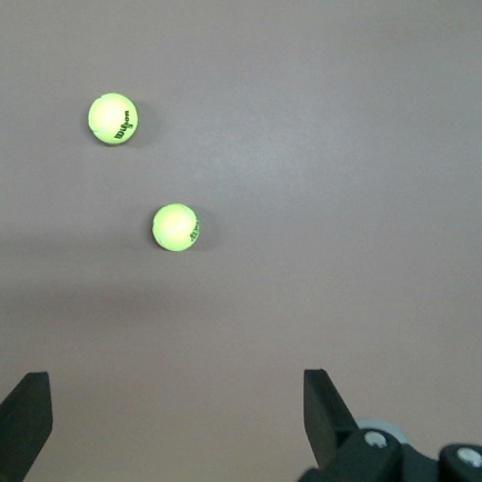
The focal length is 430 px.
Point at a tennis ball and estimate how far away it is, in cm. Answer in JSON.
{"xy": [112, 120], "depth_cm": 57.8}
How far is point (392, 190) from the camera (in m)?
0.67
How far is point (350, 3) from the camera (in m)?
0.65
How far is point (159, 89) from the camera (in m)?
0.64
